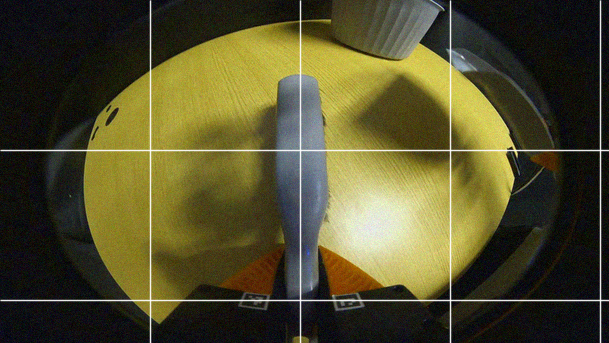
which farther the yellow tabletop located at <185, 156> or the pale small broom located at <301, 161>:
the yellow tabletop
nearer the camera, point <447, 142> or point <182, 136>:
point <182, 136>
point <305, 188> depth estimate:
10 cm
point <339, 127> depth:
18 cm
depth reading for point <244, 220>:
14 cm
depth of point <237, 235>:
14 cm
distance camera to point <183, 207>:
14 cm
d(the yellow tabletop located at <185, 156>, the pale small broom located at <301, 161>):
14 cm
